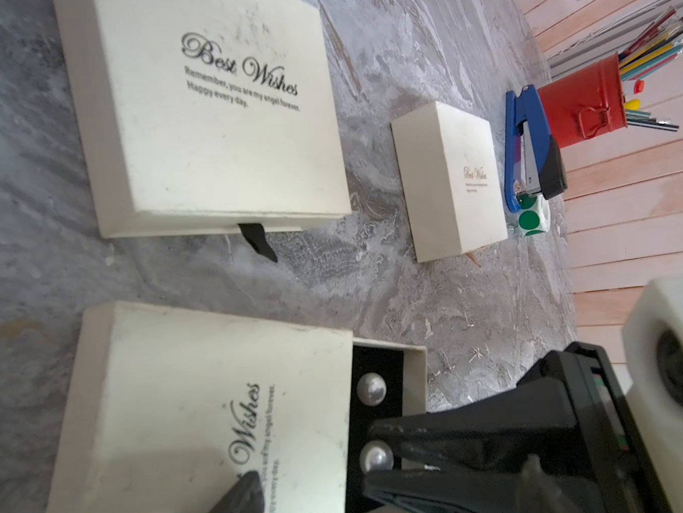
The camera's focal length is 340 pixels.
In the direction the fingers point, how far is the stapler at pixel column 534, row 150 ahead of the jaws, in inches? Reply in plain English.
Counting only the direction the gripper points, the stapler at pixel column 534, row 150 is ahead of the jaw tips by 13.9in.
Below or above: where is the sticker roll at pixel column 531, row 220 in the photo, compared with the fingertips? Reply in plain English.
In the photo, the sticker roll at pixel column 531, row 220 is above the fingertips.
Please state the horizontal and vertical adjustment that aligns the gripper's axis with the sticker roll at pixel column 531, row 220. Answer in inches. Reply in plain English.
The alignment correction needed for the sticker roll at pixel column 531, row 220 in gripper coordinates is 6.7in right and 1.2in down.
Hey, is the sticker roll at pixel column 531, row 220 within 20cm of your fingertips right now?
no
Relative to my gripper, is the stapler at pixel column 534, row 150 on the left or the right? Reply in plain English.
To reach the stapler at pixel column 534, row 150, the hand has to go right.
